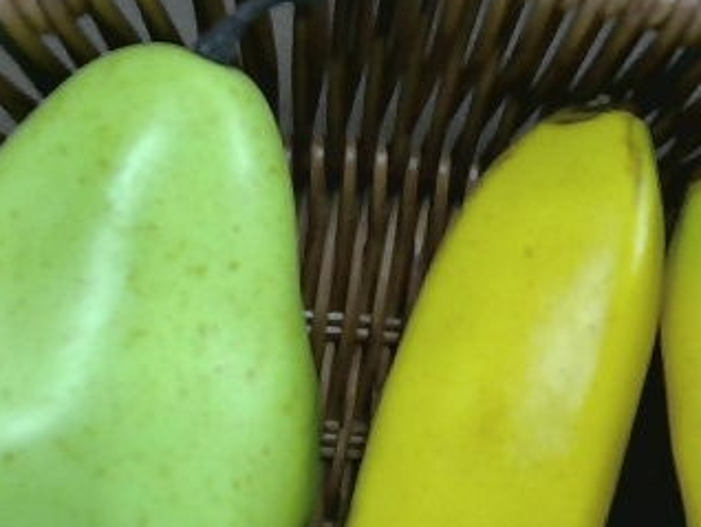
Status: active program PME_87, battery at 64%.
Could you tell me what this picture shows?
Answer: It shows a green pear beside a yellow, banana-like fruit in a brown woven basket, with part of another yellow item at the right edge.
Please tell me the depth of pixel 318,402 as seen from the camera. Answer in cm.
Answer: Approximately 15.1 centimetres.
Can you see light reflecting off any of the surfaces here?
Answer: Yes, there are shiny highlights in view.
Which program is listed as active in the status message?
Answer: The active program is PME_87.
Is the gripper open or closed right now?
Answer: Can't tell, no gripper is visible
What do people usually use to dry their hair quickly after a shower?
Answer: A hair dryer
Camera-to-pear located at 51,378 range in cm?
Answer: The camera is 12.6 centimetres from the pear located at 51,378.
